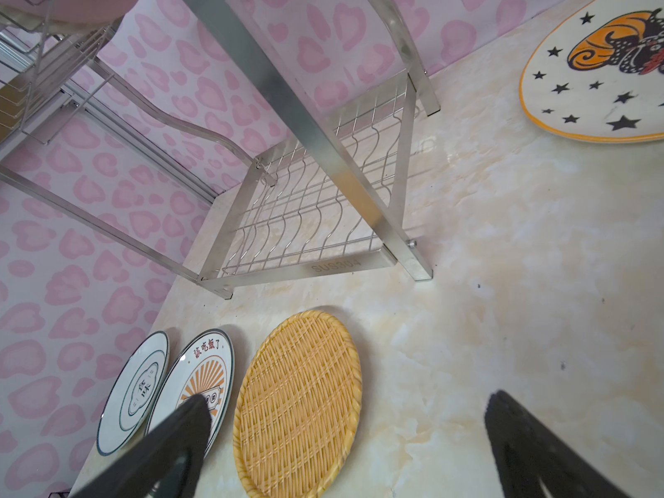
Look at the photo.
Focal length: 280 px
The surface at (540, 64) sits 30.8 centimetres from the camera.
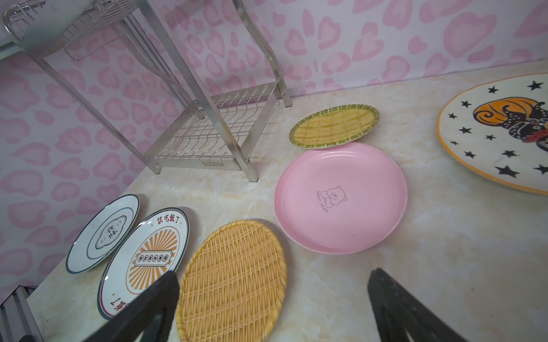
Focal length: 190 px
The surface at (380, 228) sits 26.8 centimetres from the camera.
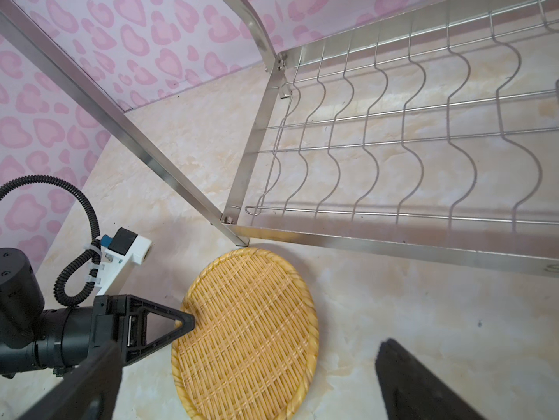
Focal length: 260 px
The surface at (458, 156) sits 30.6 centimetres from the camera.
